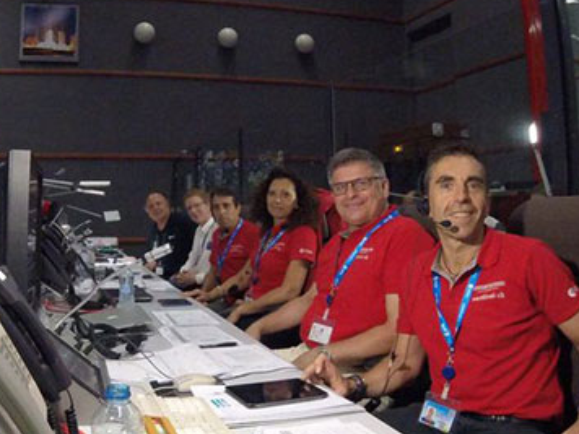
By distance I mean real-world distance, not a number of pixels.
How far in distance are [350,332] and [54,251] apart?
1286 mm

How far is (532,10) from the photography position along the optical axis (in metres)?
5.90

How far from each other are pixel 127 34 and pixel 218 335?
5.14m

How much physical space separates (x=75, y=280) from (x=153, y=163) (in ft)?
11.6

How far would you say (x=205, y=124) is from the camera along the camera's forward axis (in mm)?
6588

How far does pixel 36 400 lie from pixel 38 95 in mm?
5939

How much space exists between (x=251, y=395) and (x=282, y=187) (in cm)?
212

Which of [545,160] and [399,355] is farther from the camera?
[545,160]

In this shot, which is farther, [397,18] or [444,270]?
[397,18]

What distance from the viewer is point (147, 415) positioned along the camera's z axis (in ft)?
3.98

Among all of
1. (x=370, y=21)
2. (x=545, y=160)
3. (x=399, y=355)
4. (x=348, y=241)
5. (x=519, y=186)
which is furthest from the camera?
(x=370, y=21)

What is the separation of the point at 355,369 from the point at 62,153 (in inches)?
190

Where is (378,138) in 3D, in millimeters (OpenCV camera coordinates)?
(933, -882, 6824)

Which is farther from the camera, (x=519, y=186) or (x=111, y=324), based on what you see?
(x=519, y=186)

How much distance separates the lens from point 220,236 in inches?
182

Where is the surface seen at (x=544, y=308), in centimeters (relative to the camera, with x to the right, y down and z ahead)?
(68, 25, 175)

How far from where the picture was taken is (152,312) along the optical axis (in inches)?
105

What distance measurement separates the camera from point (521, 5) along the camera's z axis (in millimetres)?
6052

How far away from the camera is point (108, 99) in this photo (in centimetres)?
626

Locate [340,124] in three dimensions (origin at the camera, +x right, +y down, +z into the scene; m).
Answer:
(0.53, -1.07, 6.88)

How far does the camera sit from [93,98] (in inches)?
244

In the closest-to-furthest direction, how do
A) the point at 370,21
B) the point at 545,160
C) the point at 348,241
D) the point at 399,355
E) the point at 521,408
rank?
the point at 521,408 < the point at 399,355 < the point at 348,241 < the point at 545,160 < the point at 370,21

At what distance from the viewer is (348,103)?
6.92 m
